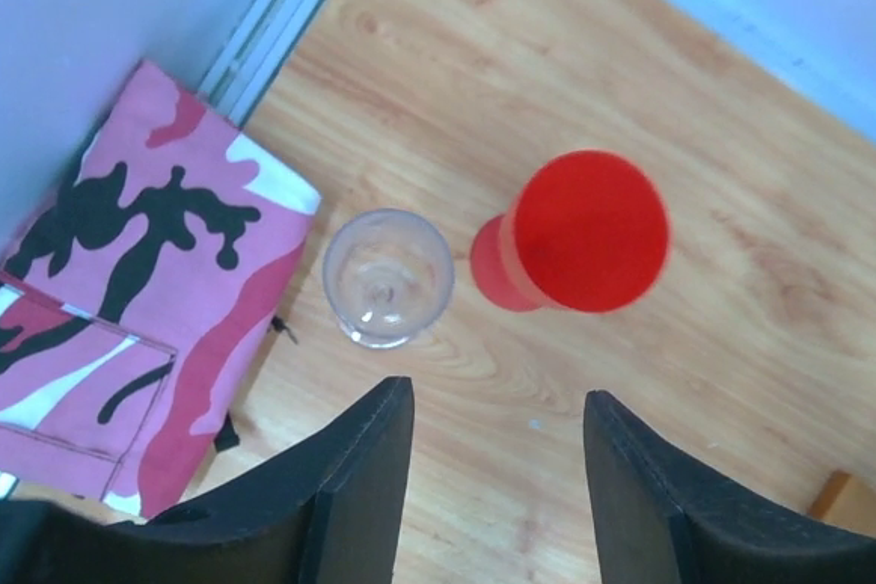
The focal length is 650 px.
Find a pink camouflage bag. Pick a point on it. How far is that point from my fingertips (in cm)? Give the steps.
Where the fingertips would meet: at (495, 396), depth ≈ 14.9 cm
Pink camouflage bag: at (71, 391), depth ≈ 37.0 cm
Forward = object depth - fingertip depth = 37.0 - 14.9 = 22.1 cm
Right of the fingertips ≈ -24.4 cm
Down from the fingertips ≈ 2.6 cm
Distance = sqrt(forward^2 + right^2 + down^2) = sqrt(22.1^2 + (-24.4)^2 + 2.6^2) = 33.0 cm
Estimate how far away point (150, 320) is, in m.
0.381
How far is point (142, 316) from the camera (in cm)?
38.0
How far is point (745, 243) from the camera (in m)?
0.524
